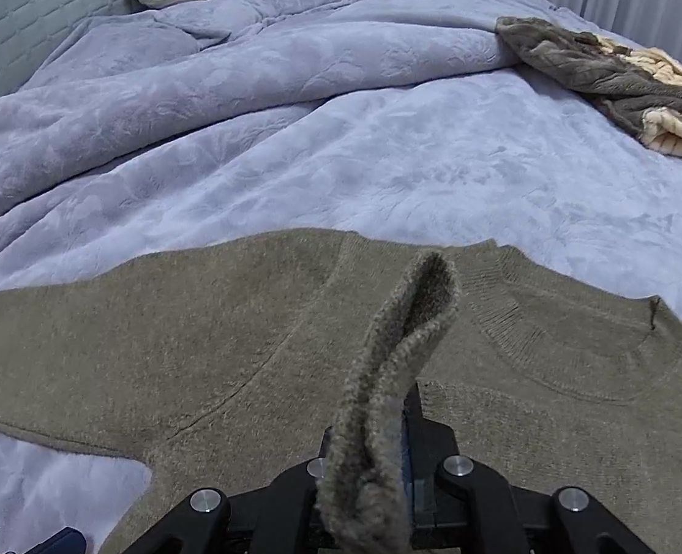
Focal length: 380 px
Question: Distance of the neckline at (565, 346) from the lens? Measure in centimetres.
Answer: 19.9 centimetres.

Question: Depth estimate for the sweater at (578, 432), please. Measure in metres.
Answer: 0.163 metres.

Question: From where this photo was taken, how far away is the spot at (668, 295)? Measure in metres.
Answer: 0.212 metres.

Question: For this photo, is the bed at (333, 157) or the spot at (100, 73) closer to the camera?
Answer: The bed at (333, 157).

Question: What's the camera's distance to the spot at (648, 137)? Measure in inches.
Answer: 13.1 inches.

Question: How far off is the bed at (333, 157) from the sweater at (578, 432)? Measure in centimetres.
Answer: 28.0 centimetres.

